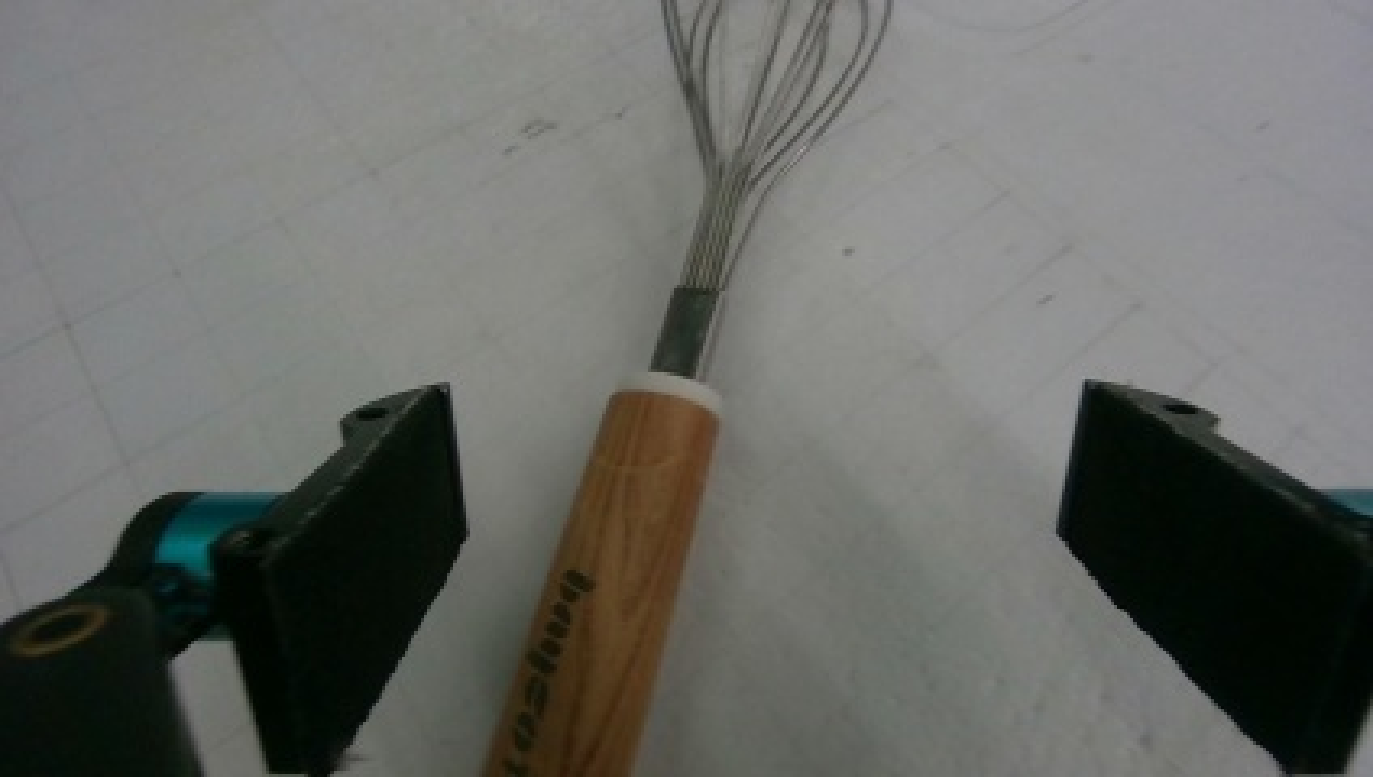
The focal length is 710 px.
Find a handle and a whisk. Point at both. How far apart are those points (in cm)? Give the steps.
Handle: pixel (568, 730), depth ~ 9.4 cm
Whisk: pixel (794, 46), depth ~ 19.0 cm
Offset in the image plane ~ 14.5 cm
Depth offset = 19.0 - 9.4 = 9.6 cm
Distance = sqrt(offset in the image plane**2 + depth offset**2) = sqrt(14.5**2 + 9.6**2) = 17.4 cm
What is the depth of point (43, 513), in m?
0.13
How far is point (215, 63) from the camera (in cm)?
18.6
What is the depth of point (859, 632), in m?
0.12
